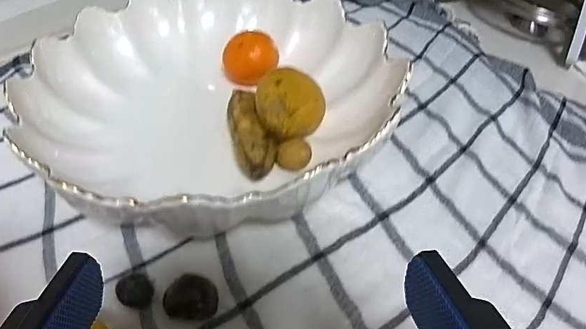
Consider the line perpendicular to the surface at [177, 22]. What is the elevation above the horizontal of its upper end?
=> 41 deg.
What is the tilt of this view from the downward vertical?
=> 46 deg.
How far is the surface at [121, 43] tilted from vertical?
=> 38 deg.
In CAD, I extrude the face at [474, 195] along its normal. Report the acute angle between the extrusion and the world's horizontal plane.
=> 90 deg.
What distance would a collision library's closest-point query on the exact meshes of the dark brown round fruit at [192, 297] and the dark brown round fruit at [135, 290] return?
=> 1.1 cm.
